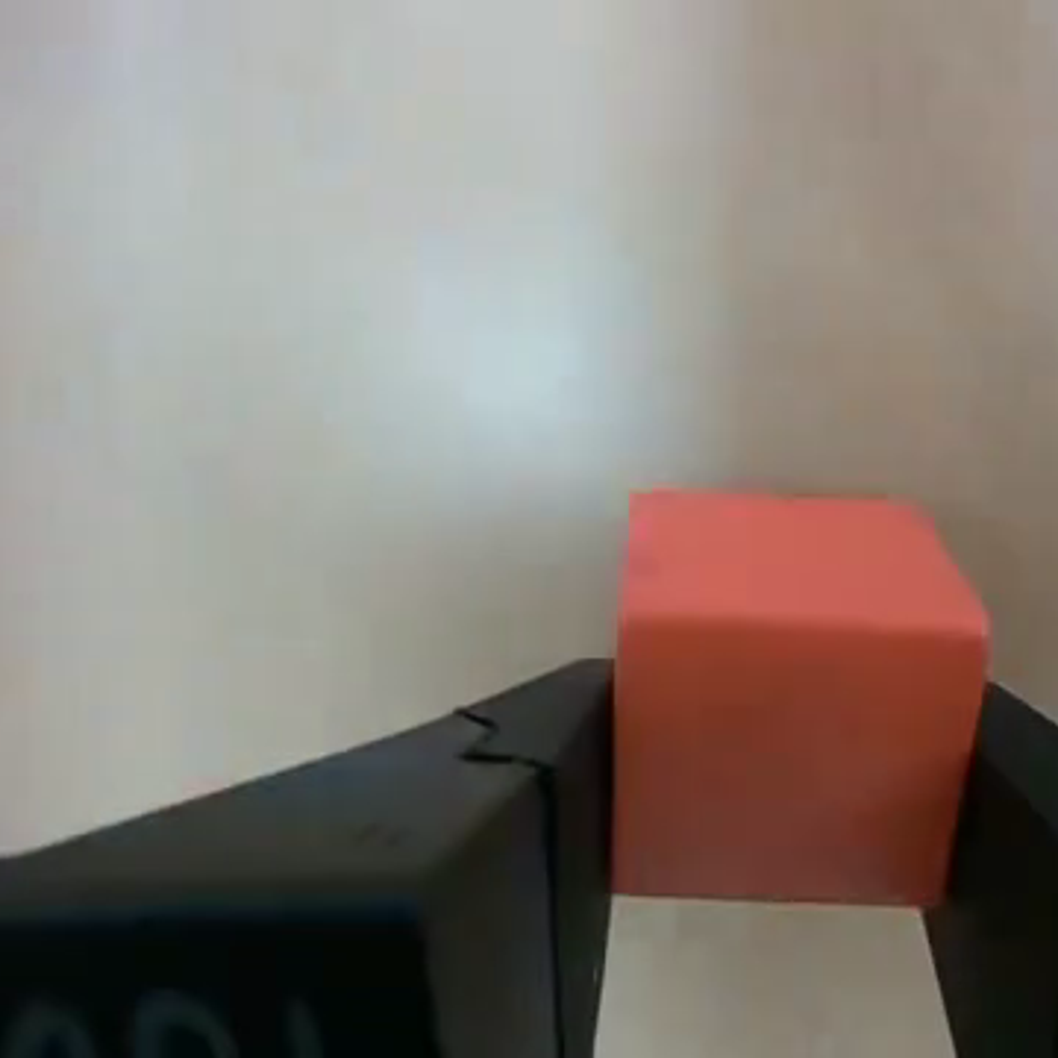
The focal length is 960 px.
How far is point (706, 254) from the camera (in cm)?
12.4
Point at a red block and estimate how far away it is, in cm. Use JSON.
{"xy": [800, 677], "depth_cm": 8.2}
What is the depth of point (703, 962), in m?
0.14
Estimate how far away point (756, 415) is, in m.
0.13
